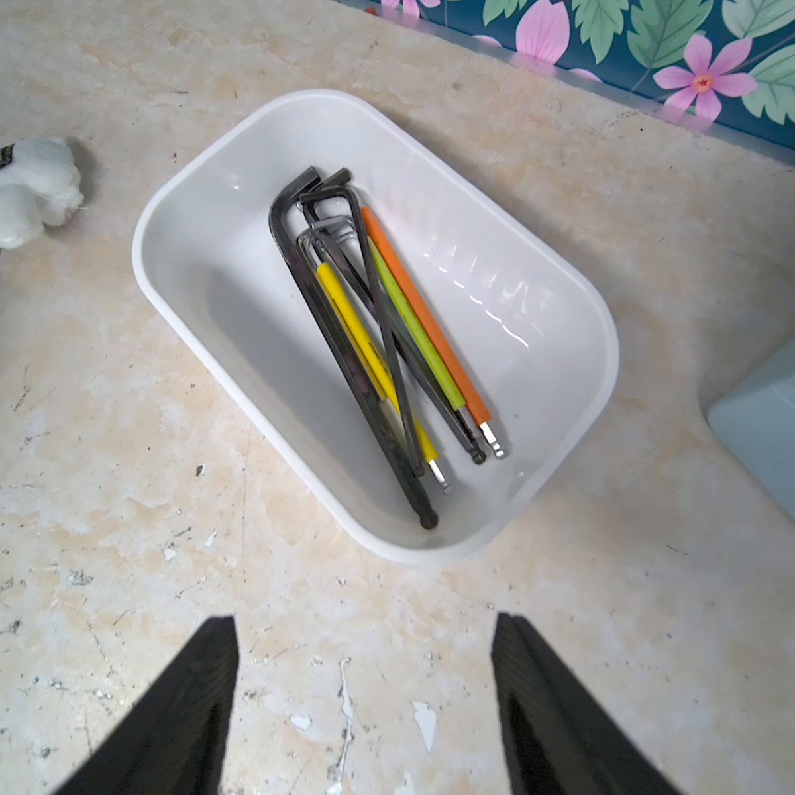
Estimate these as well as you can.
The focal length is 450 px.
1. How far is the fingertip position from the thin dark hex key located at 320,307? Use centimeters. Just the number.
21.4
